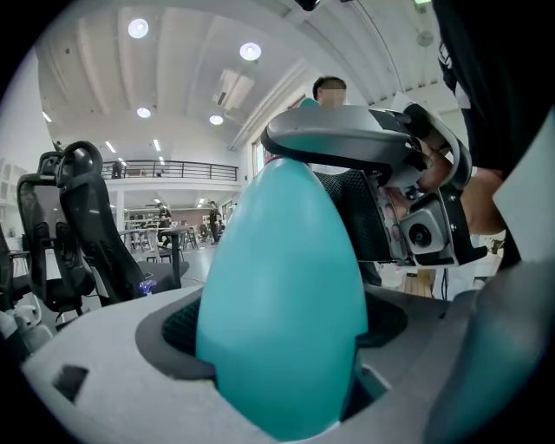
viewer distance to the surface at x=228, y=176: 597 cm.
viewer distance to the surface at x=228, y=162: 591 cm.
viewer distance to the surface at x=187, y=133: 441 cm.
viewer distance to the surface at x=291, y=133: 6 cm.
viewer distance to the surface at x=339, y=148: 6 cm.
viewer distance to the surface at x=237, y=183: 606 cm.
